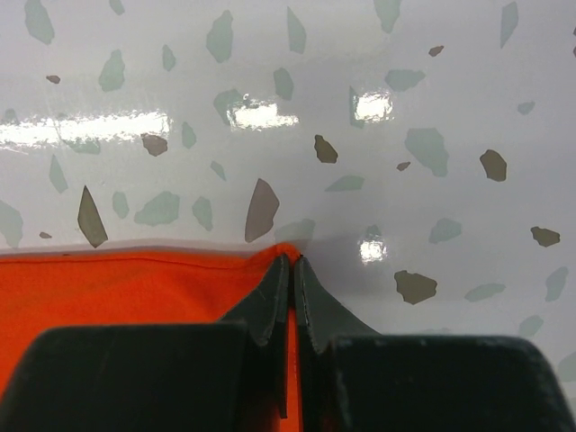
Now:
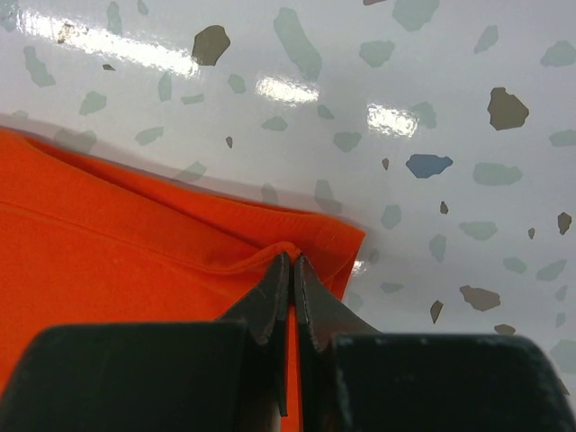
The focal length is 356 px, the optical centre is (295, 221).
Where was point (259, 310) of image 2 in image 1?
on the gripper
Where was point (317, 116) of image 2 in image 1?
hidden
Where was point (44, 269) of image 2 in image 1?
out of view
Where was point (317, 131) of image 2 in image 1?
hidden
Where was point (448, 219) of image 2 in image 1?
hidden
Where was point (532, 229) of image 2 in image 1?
hidden
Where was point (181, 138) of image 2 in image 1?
hidden
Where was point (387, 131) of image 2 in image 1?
hidden
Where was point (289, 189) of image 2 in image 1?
hidden
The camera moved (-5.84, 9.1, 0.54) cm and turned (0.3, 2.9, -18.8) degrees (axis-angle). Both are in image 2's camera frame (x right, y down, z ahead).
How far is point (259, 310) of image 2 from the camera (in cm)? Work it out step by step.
In image 1: it moves with the camera, so can't triangulate
Estimated depth ≈ 8.8 cm
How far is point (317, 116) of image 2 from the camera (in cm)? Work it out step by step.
In image 1: hidden, so can't triangulate
Estimated depth ≈ 15.9 cm
